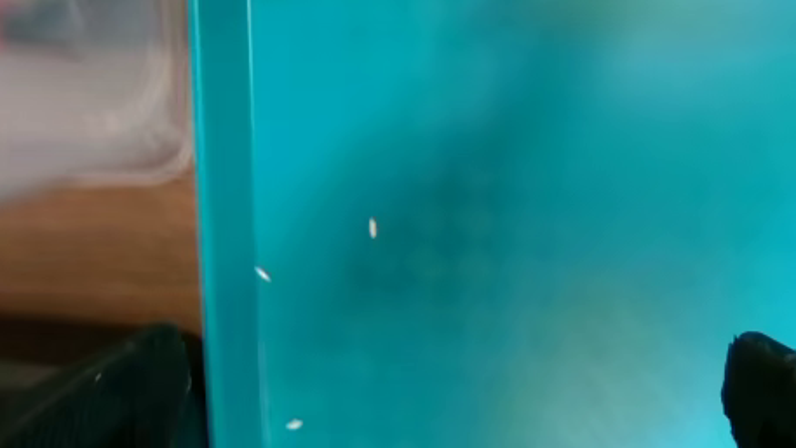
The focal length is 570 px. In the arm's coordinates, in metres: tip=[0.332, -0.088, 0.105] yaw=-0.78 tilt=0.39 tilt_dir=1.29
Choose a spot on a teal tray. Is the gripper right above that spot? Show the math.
Teal tray: at (605, 75)
Spot straight below the gripper: (512, 216)
Offset right in the picture ≈ 0.030 m
Offset up in the picture ≈ 0.049 m
Picture right, in the arm's axes = (cos(yaw), sin(yaw)) = (cos(-0.78), sin(-0.78)) = (0.711, -0.703)
Picture up, in the arm's axes = (-sin(yaw), cos(yaw)) = (0.703, 0.711)
Move = offset right × picture right + offset up × picture up = 0.030 × (0.711, -0.703) + 0.049 × (0.703, 0.711) = (0.056, 0.014) m
Goal = tip + move = (0.332, -0.088) + (0.056, 0.014) = (0.388, -0.074) m
Distance to move = √(0.056² + 0.014²) = 0.058 m
Lined up (within 0.02 m)? 0.058 ≥ 0.02, so no
